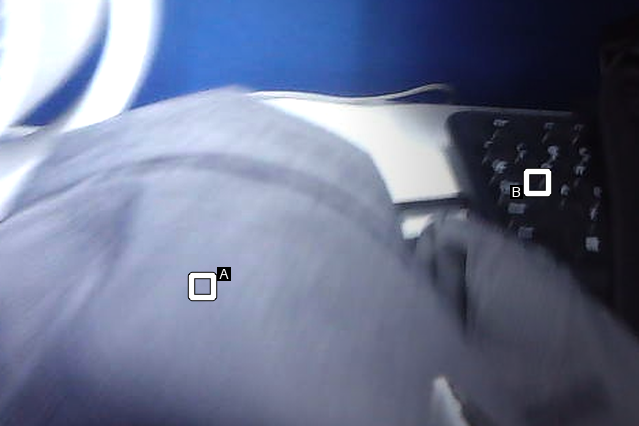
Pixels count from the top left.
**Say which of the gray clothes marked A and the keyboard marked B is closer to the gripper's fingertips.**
The gray clothes.

